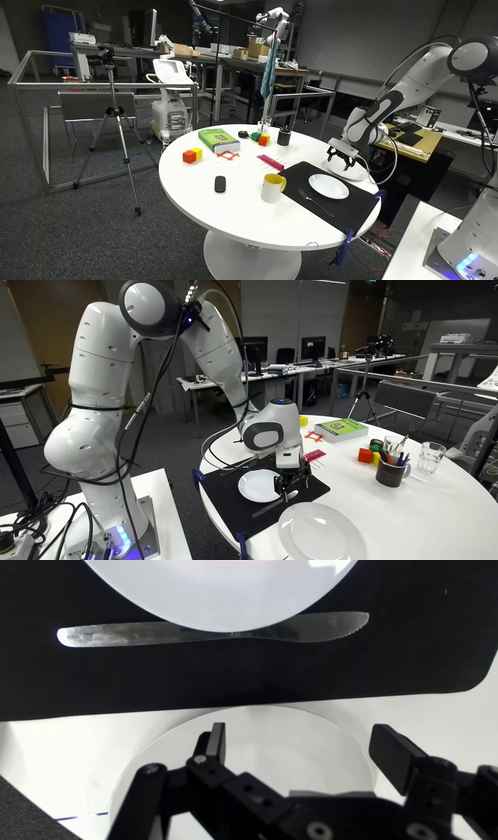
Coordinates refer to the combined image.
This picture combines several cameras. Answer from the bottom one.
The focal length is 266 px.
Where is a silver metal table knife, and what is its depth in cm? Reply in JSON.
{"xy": [186, 634], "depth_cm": 18.7}
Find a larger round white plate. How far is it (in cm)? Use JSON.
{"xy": [272, 754], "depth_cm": 23.8}
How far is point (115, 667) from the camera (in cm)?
19.1
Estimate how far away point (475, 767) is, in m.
0.296
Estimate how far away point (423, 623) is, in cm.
20.9
